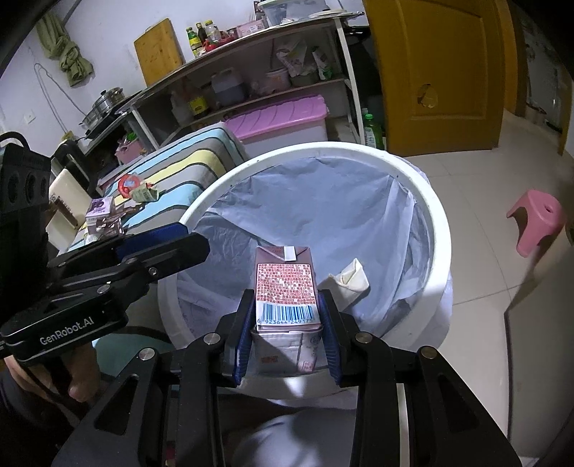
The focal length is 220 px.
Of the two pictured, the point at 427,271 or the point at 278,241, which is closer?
the point at 427,271

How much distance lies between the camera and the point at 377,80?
81.1cm

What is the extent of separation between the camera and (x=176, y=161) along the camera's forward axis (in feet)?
1.18

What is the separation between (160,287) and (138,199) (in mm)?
222

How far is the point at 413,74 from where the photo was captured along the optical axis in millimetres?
611

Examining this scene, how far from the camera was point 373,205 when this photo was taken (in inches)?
8.40

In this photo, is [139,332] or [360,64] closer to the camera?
[139,332]

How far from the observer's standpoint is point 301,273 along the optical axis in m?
0.13

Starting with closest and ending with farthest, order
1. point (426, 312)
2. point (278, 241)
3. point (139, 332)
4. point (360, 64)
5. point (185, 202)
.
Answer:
point (426, 312)
point (139, 332)
point (185, 202)
point (278, 241)
point (360, 64)

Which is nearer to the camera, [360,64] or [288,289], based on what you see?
[288,289]

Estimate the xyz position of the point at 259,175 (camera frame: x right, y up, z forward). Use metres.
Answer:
(-0.031, 0.078, 0.252)

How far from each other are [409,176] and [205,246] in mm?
165

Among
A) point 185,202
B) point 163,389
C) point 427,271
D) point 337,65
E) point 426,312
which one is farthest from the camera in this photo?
point 337,65

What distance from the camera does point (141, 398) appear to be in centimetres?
4.3

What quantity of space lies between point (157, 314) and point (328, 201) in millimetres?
219

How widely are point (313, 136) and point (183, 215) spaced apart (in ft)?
2.54

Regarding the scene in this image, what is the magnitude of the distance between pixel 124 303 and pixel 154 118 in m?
1.28

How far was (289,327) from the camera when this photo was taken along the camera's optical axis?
98 mm

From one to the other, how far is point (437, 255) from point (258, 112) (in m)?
1.12

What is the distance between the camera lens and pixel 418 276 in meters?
0.14

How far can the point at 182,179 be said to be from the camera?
0.29 meters

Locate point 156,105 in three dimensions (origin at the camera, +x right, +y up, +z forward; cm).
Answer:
(-73.9, 77.6, 92.6)

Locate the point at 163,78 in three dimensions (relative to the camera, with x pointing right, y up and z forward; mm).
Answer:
(-520, 697, 642)
